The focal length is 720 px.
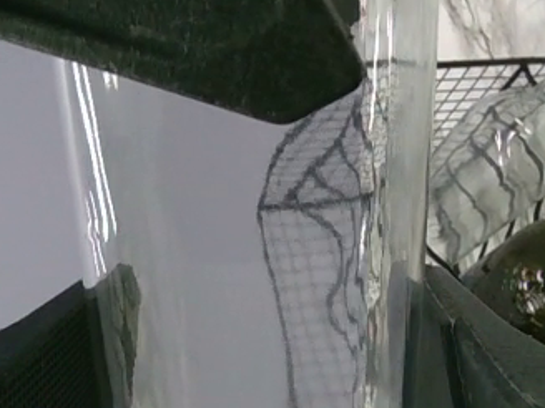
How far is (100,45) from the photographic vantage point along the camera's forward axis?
3.27 inches

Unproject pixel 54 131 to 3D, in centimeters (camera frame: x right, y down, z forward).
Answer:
(-21.1, -7.0, 70.4)

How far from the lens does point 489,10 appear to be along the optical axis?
500 mm

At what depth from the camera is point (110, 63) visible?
0.276 ft

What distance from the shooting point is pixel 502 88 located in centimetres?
48.0

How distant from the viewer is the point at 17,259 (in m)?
0.654

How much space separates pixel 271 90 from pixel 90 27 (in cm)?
2.2

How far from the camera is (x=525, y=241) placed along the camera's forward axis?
1.208ft

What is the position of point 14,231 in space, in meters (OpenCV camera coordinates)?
(-0.234, 0.025, 0.662)

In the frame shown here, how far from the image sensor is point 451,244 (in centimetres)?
56.0

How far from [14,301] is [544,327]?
0.464 metres

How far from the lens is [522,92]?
1.495ft

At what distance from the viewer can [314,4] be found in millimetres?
79

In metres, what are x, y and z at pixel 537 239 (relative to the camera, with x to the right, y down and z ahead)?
(0.134, 0.018, 0.359)

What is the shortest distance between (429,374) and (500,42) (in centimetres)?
42.2

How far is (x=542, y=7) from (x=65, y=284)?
1.503 feet

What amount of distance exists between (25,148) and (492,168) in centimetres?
43.4
